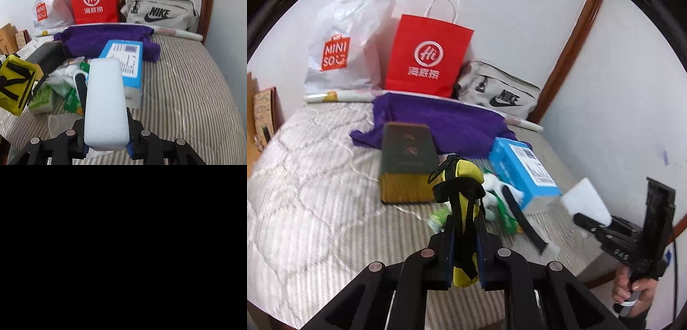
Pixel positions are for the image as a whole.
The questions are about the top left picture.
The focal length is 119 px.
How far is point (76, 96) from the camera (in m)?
0.217
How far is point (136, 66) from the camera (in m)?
0.201
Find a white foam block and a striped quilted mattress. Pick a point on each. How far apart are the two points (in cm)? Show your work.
White foam block: at (105, 101), depth ≈ 9.3 cm
Striped quilted mattress: at (192, 83), depth ≈ 23.9 cm
Difference in the image plane ≈ 21.0 cm
Depth difference = 23.9 - 9.3 = 14.6 cm
Distance = √(difference in the image plane² + depth difference²) = √(21.0² + 14.6²) = 25.6 cm
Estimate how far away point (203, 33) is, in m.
0.483
